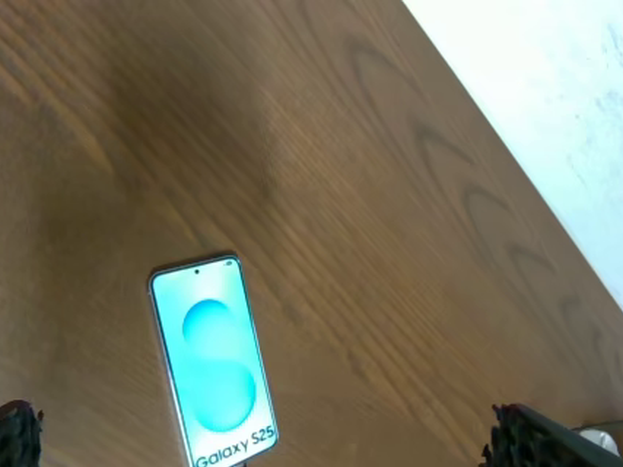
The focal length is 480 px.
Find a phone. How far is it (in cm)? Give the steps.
Location: (219, 386)
Opposite edges: (191, 263), (237, 465)
Size in pixels = √((237 − 191)² + (465 − 263)²) = 207 px
Actual size ≈ 14.7 cm
Distance = focal length × actual size / size in pixels = 480 × 14.7 / 207 = 34.1 cm
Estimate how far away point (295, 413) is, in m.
0.376
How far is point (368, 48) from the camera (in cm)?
45.4
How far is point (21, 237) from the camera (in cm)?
28.0
